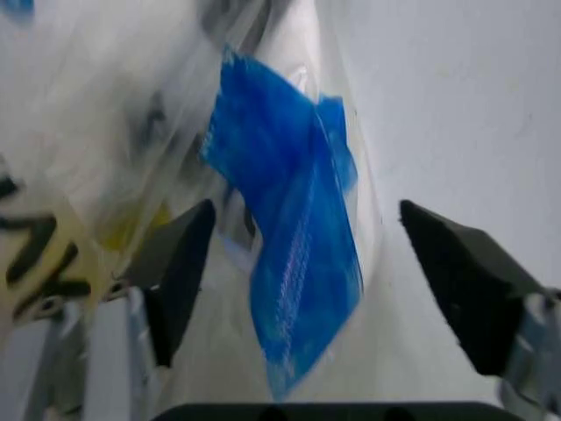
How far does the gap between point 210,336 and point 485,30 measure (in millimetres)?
244

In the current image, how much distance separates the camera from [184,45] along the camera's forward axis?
203mm

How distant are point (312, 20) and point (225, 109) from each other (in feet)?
0.30

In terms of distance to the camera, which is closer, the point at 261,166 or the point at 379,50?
the point at 261,166

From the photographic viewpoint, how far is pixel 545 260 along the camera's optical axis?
0.621 ft

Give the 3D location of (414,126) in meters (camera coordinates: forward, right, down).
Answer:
(0.200, 0.096, -0.046)

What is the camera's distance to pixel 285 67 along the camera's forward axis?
0.629 feet

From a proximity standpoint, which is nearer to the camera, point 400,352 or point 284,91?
point 284,91

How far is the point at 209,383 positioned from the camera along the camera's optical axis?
220 mm

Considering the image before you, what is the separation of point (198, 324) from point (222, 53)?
0.15 m

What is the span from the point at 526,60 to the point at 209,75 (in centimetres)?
20.6

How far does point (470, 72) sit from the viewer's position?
186 mm

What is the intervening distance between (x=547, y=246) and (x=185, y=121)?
0.26 meters

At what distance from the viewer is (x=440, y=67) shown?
19.0 cm

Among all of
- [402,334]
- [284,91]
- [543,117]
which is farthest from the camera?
[402,334]

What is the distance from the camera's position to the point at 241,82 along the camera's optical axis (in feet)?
0.47

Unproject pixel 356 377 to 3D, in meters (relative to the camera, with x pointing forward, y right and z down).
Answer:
(0.240, 0.066, 0.103)

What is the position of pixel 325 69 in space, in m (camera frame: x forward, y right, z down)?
(0.198, 0.033, -0.075)

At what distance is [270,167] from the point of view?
0.14 meters

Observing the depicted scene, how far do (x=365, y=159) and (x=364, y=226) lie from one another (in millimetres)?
37

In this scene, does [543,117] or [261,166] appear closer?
[261,166]

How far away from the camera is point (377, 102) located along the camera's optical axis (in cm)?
20.5

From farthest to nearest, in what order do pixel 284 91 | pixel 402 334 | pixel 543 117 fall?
1. pixel 402 334
2. pixel 543 117
3. pixel 284 91
